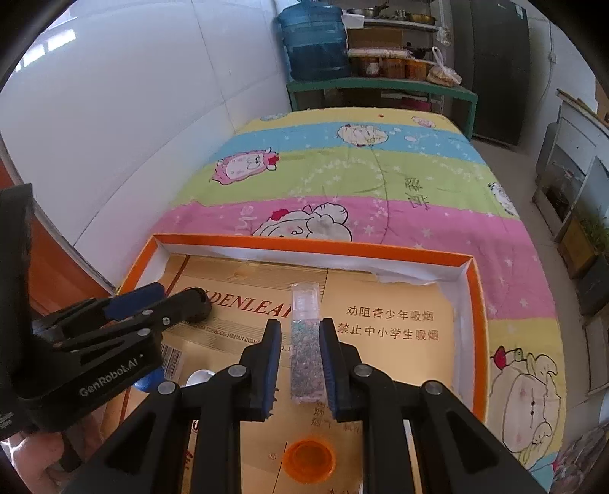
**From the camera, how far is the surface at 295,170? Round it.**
0.30 m

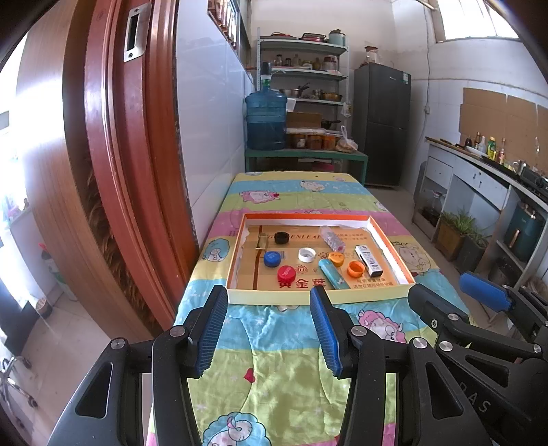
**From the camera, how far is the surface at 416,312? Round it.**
0.11 m

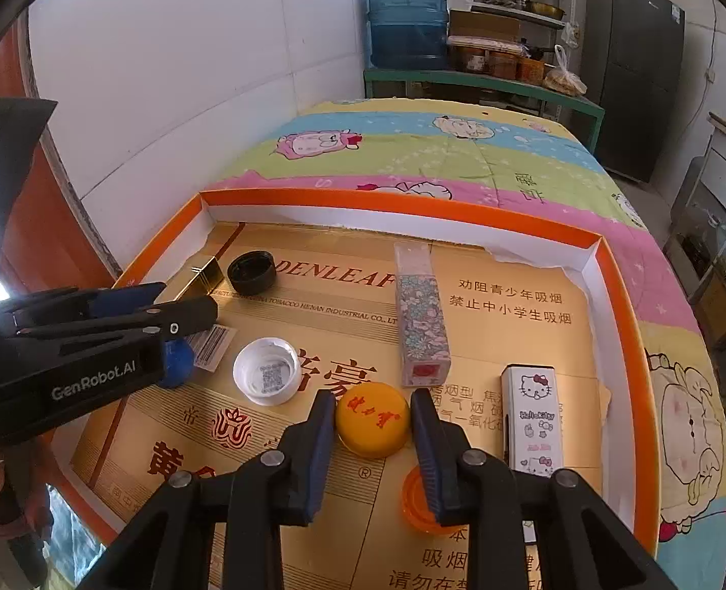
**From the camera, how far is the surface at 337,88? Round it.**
0.67 m

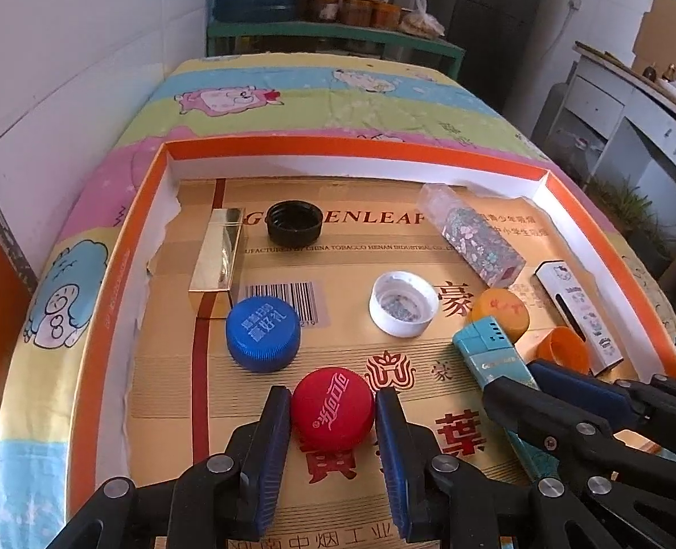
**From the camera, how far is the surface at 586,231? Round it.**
0.22 m

